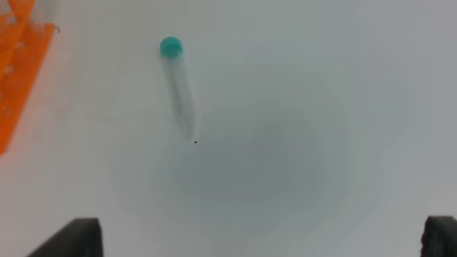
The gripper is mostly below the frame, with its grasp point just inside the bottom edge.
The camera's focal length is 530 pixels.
The left-right offset of the tube located at (x=178, y=88) with respect to the end effector is 2.4 inches left.
Counting only the direction the gripper points, the tube located at (x=178, y=88) is ahead of the jaw tips by 14.7 inches.
